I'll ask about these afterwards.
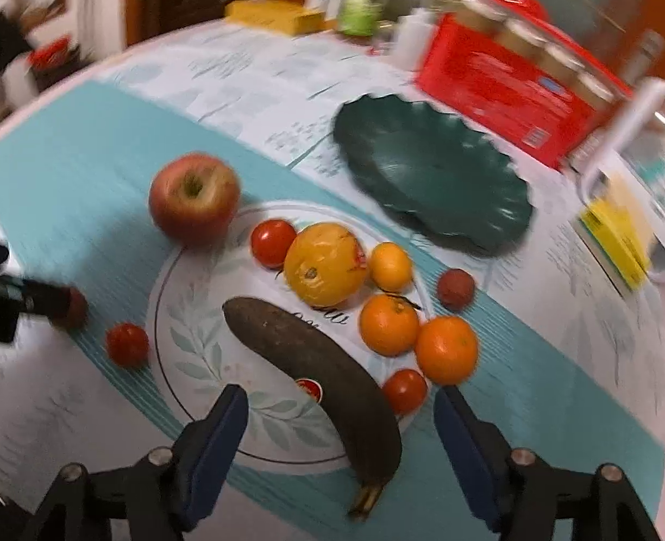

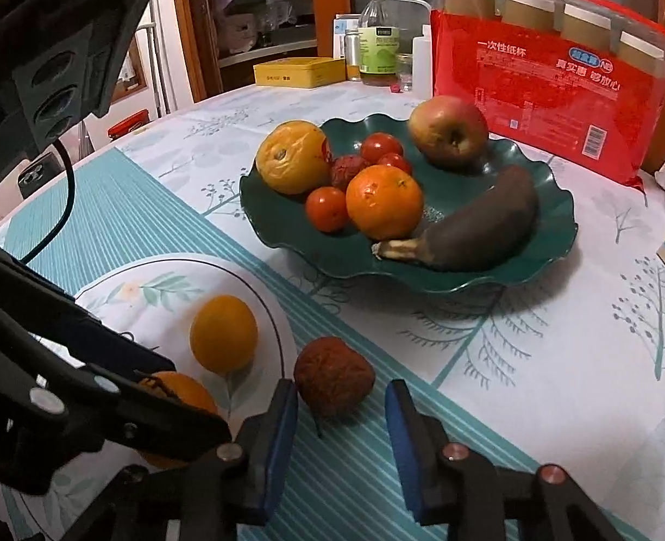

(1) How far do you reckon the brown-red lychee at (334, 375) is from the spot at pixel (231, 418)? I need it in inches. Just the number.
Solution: 2.2
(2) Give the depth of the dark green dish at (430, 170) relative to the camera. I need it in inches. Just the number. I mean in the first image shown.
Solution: 13.6
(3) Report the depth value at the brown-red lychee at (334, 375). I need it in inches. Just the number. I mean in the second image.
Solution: 4.5
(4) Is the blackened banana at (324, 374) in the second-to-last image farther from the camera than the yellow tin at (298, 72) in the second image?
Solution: nope
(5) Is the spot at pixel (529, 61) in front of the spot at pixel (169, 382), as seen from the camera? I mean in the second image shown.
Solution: nope
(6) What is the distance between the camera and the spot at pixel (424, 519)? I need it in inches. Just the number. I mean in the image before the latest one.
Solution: 6.5
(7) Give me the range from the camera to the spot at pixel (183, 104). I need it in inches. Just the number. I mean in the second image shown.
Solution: 52.2
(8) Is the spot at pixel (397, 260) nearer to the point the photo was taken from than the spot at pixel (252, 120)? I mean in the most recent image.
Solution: yep
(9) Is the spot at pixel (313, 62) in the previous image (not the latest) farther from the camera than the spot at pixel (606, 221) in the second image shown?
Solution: yep
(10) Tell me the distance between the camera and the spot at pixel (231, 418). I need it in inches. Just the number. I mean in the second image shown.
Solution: 5.1
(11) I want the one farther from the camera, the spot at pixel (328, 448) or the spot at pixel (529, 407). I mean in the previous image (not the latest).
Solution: spot at pixel (529, 407)
